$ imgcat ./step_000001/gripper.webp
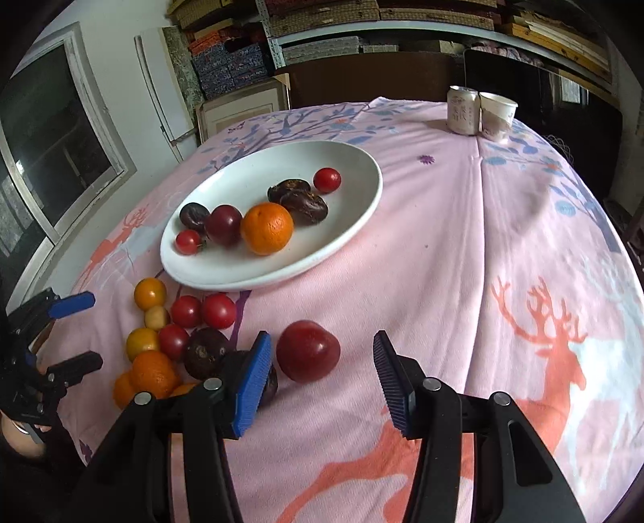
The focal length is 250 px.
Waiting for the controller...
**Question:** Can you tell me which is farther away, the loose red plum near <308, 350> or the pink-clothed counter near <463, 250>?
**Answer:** The pink-clothed counter

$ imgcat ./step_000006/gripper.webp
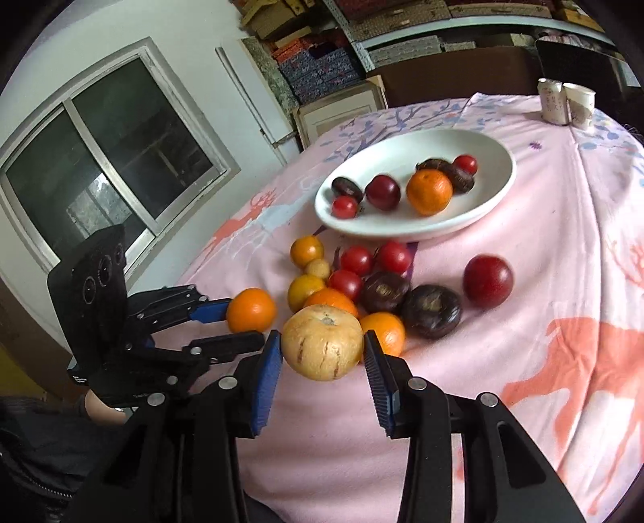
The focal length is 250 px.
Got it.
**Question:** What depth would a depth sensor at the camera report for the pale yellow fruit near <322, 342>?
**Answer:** Approx. 10.7 cm

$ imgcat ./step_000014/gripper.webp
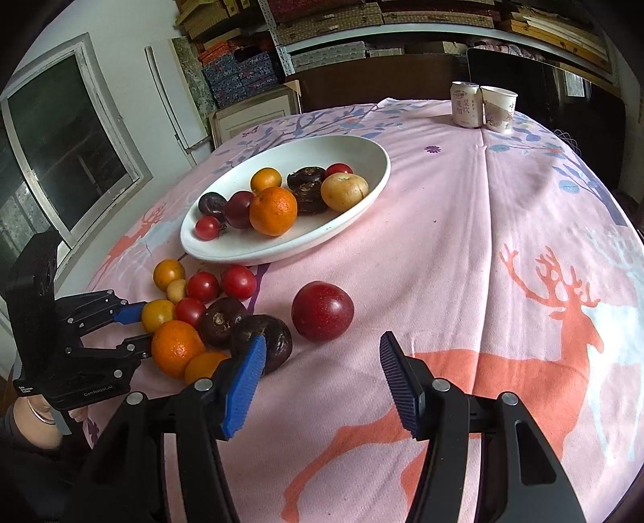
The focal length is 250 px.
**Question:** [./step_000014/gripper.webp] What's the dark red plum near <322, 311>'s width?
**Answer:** Approx. 3.7 cm

